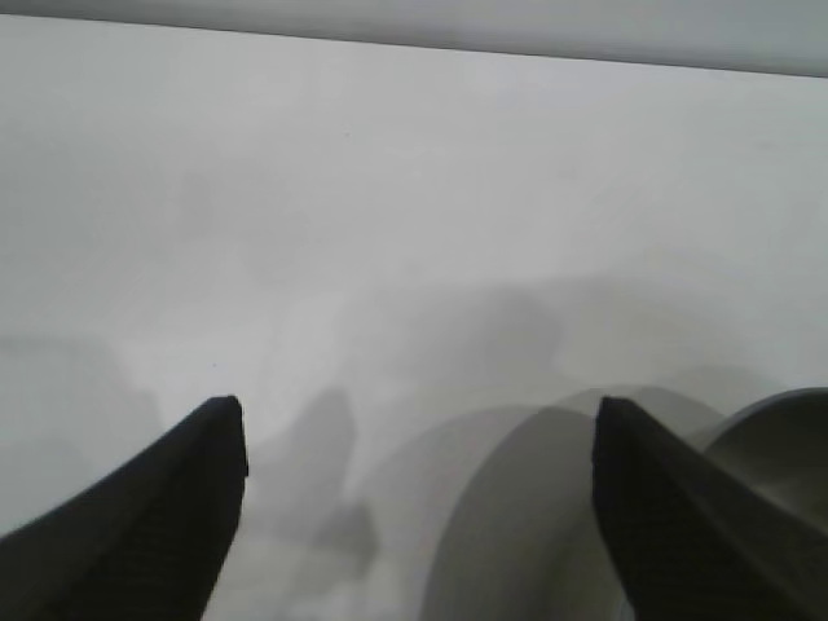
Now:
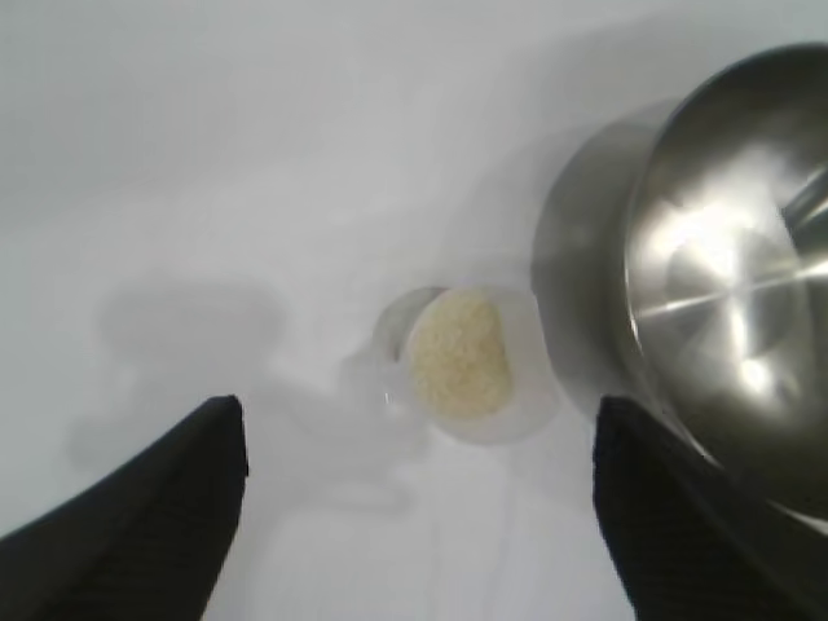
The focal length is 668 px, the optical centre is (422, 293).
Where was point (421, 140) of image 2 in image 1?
[287, 401]
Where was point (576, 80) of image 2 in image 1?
[501, 343]
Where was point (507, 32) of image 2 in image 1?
[424, 269]
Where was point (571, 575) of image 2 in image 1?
out of view
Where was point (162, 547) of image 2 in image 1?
on the gripper
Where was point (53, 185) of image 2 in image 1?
out of view
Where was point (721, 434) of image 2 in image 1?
out of view
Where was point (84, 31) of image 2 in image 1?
out of view
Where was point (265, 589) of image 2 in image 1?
out of view
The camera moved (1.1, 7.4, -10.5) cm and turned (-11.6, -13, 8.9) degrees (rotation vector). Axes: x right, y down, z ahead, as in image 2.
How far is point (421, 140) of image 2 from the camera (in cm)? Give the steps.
Same point in image 1: (287, 401)
Lens distortion: small
With the camera's turn undone = (287, 401) rotated by (11.6, 13, -8.9) degrees = (448, 271)
Parallax in y = 271 - 140 = 131 px
Pixels from centre = 271 - 293 = -22 px
Depth = (focal length * move down - pixels from centre * move ahead) / parallax = (668 * 7.4 - (-22) * (-10.5)) / 131 = (4943.2 - 231) / 131 = 4712.2 / 131 = 36.0 cm
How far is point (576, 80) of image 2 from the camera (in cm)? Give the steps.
Same point in image 1: (501, 343)
Lens distortion: small
With the camera's turn undone = (501, 343) rotated by (11.6, 13, -8.9) degrees = (659, 180)
Parallax in y = 180 - 80 = 100 px
Pixels from centre = 180 - 293 = -113 px
Depth = (focal length * move down - pixels from centre * move ahead) / parallax = (668 * 7.4 - (-113) * (-10.5)) / 100 = (4943.2 - 1186.5) / 100 = 3756.7 / 100 = 37.6 cm
